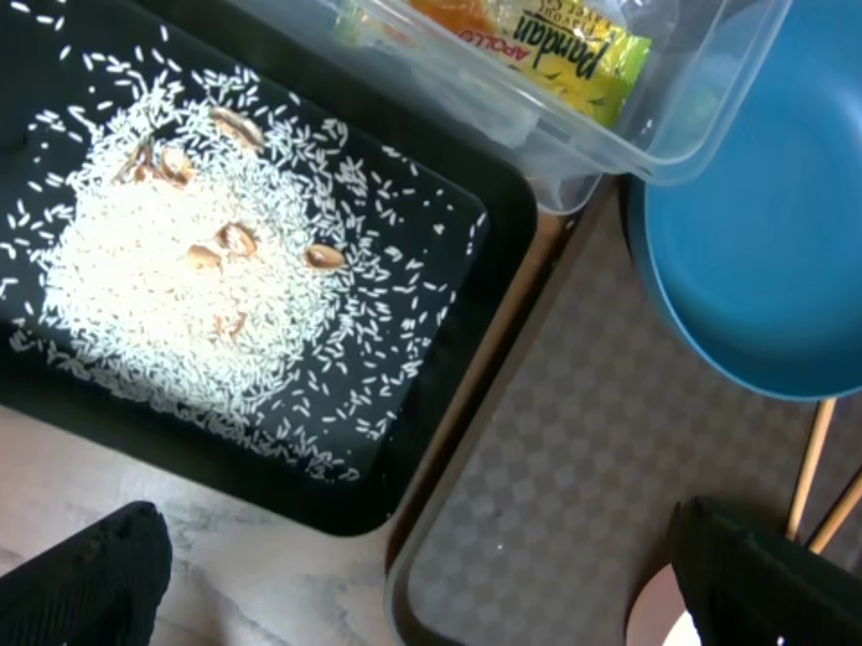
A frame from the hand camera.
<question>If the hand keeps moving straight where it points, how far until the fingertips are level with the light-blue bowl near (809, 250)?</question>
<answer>Looks like 25.5 centimetres.</answer>
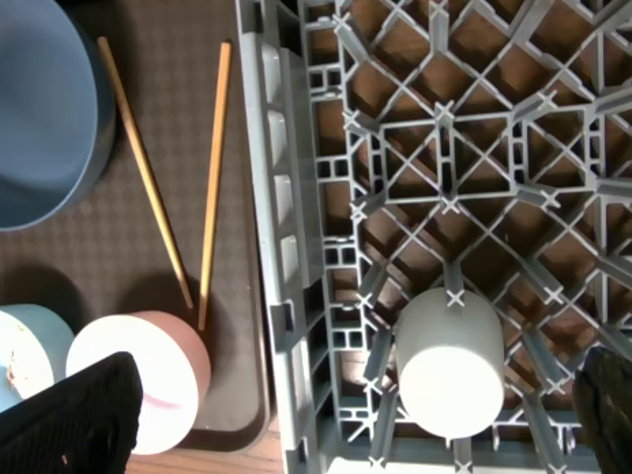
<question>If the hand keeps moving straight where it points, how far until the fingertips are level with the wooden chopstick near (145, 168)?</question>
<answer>Looks like 29.2 centimetres.</answer>
